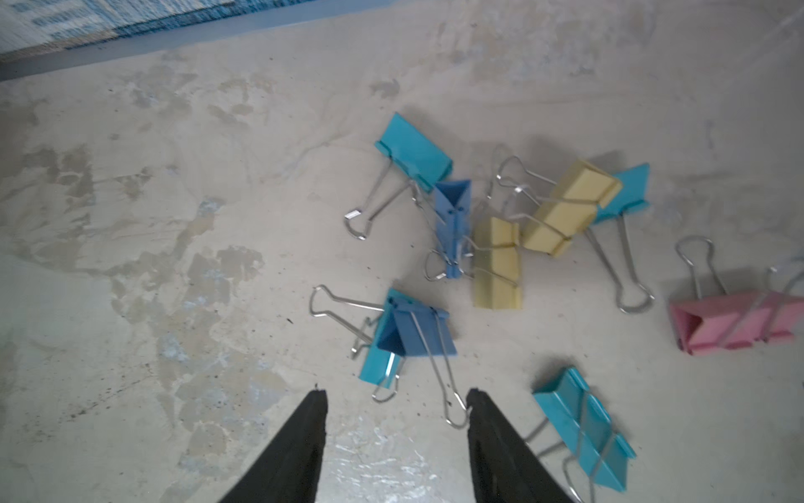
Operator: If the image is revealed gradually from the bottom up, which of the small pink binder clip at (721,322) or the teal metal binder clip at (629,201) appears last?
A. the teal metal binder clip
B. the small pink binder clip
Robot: A
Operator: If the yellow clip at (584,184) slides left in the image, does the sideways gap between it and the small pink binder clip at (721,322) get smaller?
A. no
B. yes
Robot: A
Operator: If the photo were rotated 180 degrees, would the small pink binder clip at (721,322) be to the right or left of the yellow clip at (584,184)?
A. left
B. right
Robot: A
